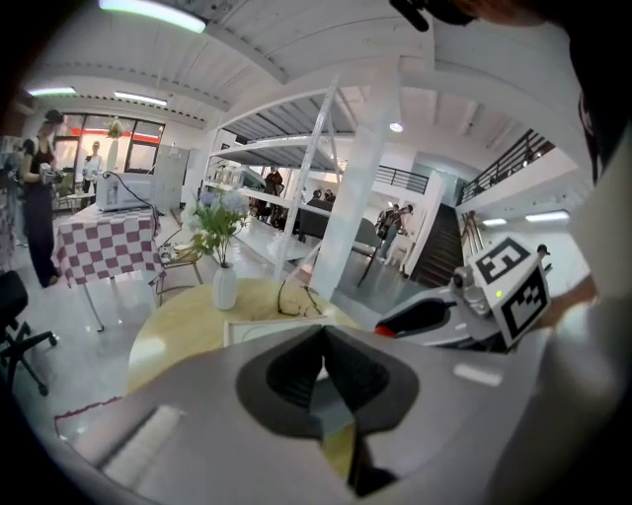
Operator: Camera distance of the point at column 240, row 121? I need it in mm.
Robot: 1332
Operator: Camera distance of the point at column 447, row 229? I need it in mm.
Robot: 3842
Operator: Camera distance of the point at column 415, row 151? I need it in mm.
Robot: 5358
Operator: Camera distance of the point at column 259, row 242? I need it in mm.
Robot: 1333
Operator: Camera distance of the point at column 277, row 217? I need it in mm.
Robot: 2180
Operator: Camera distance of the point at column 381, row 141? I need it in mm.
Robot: 1062
